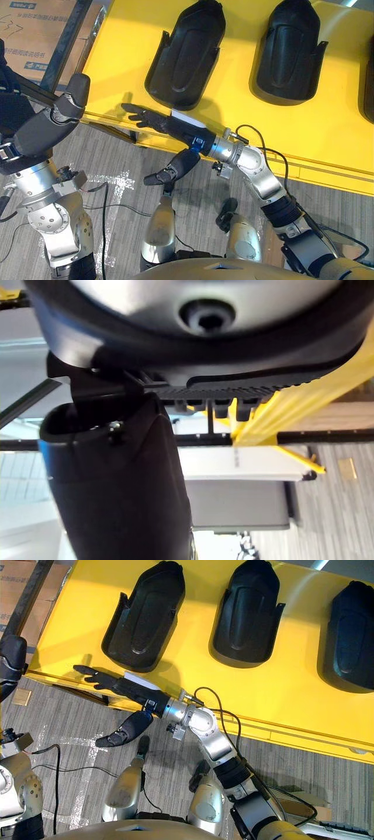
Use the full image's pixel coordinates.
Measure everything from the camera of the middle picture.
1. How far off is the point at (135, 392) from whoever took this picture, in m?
The point at (135, 392) sits about 0.062 metres away.
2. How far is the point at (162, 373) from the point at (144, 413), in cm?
Best guess: 1.6 centimetres.
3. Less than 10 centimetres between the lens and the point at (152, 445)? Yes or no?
Yes.
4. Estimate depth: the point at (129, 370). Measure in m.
That's 0.061 metres.
